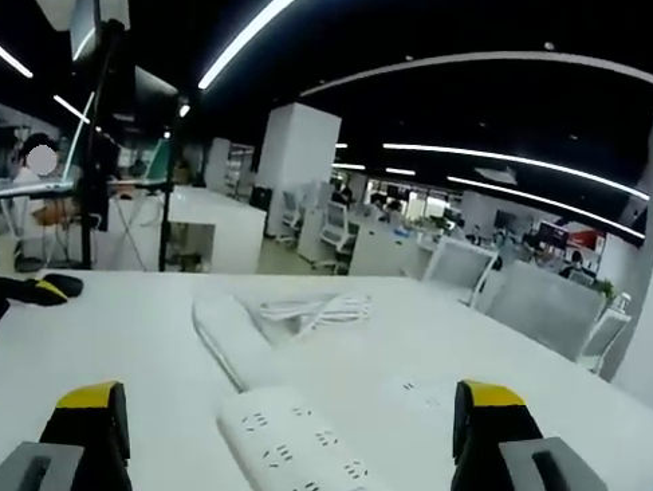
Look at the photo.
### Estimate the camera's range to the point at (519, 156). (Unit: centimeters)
~368.0 cm.

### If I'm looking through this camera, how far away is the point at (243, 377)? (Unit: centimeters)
~31.9 cm.

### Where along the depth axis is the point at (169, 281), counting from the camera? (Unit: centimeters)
~55.0 cm.

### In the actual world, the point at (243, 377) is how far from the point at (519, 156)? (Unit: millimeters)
~4985 mm.

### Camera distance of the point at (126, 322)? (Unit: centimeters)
~35.2 cm.

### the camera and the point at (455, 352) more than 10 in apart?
Yes.

